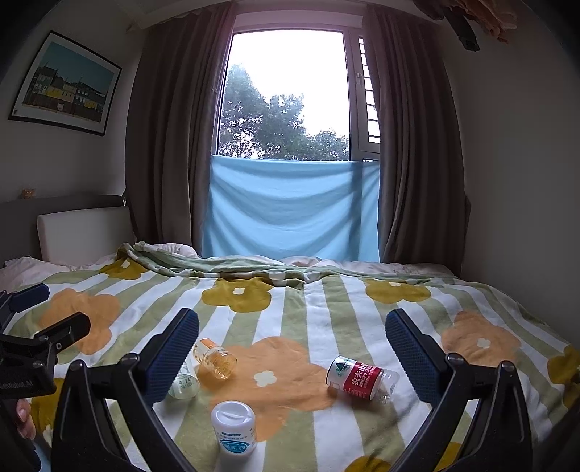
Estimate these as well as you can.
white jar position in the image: (234, 428)
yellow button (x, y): not in the image
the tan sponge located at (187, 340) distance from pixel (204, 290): not found
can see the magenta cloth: false
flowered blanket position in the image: (326, 312)
